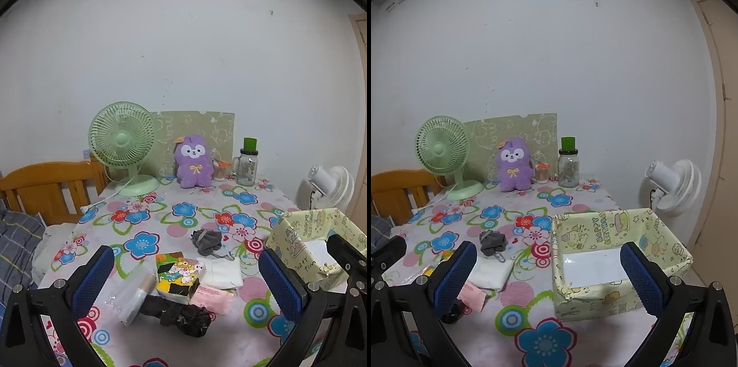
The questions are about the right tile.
how far is the open yellow patterned box @ column 608, row 302 from point column 689, row 128 in real life
Use a full sentence.
=> The 3D distance between point column 689, row 128 and the open yellow patterned box @ column 608, row 302 comes to 103.7 cm.
What is the distance between the camera and point column 684, row 231? Use a full sentence.
=> Looking through the camera, point column 684, row 231 is about 102.3 cm away.
I want to know how far point column 689, row 128 is from the camera. Use a full sentence.
=> From the viewpoint of this photo, point column 689, row 128 is 74.8 cm away.
How far back from the lens is point column 553, row 191? Use a full sentence.
=> Point column 553, row 191 lies at roughly 63.2 cm from the camera.
